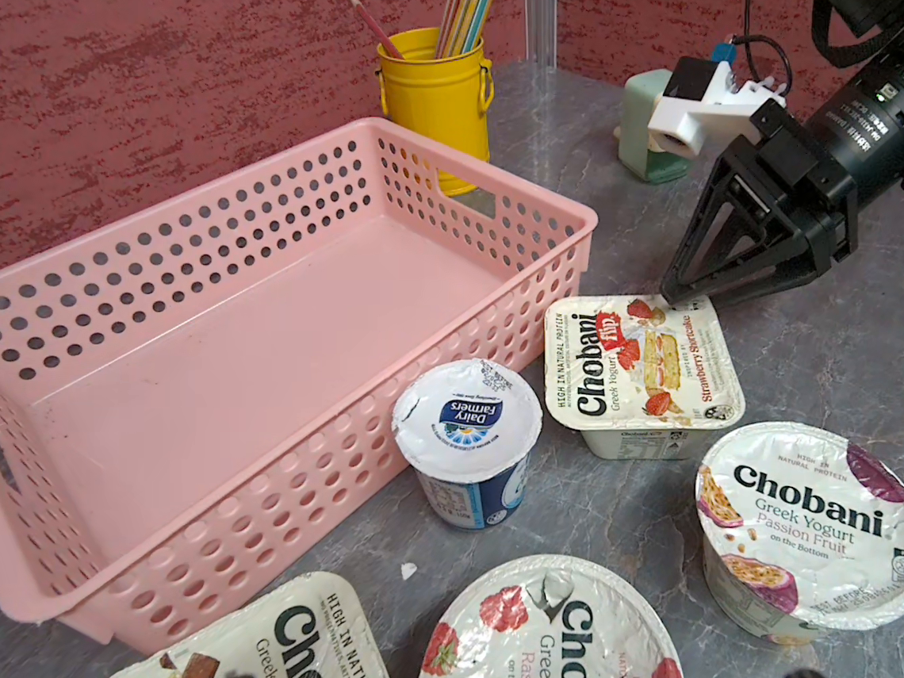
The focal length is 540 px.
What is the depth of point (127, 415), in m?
0.355
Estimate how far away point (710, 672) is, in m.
0.246
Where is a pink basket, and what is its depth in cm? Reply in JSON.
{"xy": [157, 382], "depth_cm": 37.5}
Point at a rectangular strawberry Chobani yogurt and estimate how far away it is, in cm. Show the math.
Position in the image: (644, 388)
Opposite edges: (545, 377), (736, 377)
Apparent span = 736 - 545 = 191 px
Real span ≈ 10.9 cm
Depth = focal length * real span / apparent span = 540 * 10.9 / 191 = 30.8 cm
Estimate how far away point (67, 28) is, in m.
0.445
